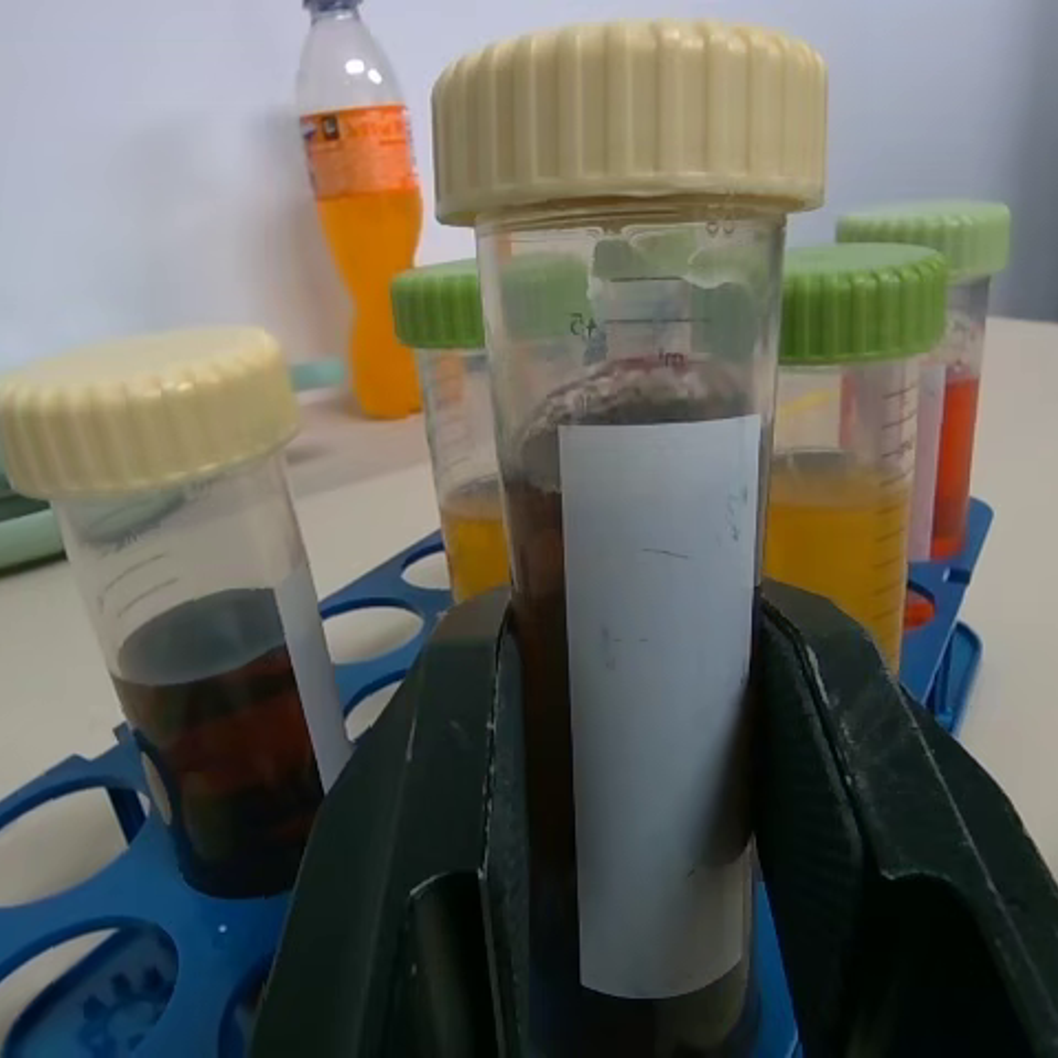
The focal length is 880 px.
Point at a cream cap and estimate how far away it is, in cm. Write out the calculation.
Position in the image: (146, 413)
Opposite edges: (0, 448), (287, 377)
Size in pixels = √((287 - 0)² + (448 - 377)²) = 296 px
True size ≈ 3.4 cm
Depth = focal length × true size / size in pixels = 880 × 3.4 / 296 = 10.1 cm
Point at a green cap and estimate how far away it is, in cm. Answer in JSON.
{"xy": [862, 298], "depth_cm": 11.9}
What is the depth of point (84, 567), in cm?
11.0
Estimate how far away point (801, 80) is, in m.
0.069
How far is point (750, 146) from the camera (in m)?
0.067
